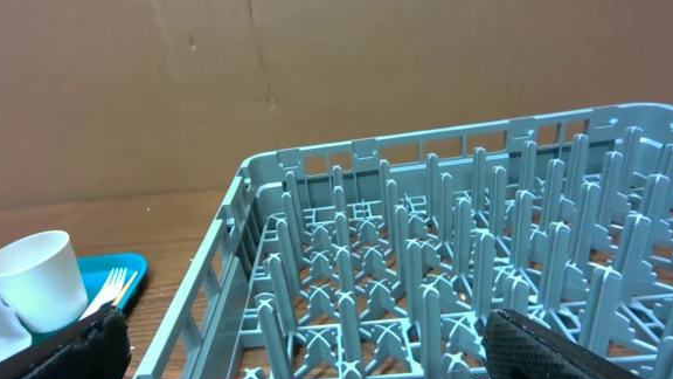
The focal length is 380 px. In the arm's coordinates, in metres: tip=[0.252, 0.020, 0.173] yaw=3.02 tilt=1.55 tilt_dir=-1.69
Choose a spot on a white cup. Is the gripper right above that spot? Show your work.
White cup: pixel (33, 274)
Going straight down, the gripper lands: below the image
Offset right in the image ≈ -0.269 m
Offset up in the image ≈ 0.204 m
Image right, in the arm's axes = (cos(yaw), sin(yaw)) = (cos(3.02), sin(3.02)) = (-0.993, 0.121)
Image up, in the arm's axes = (-sin(yaw), cos(yaw)) = (-0.121, -0.993)
Move = offset right × image right + offset up × image up = -0.269 × (-0.993, 0.121) + 0.204 × (-0.121, -0.993) = (0.242, -0.235) m
Goal = tip + move = (0.252, 0.020) + (0.242, -0.235) = (0.494, -0.215) m
Distance to move = √(0.242² + (-0.235)²) = 0.337 m
Lined up (within 0.02 m)? 0.337 ≥ 0.02, so no
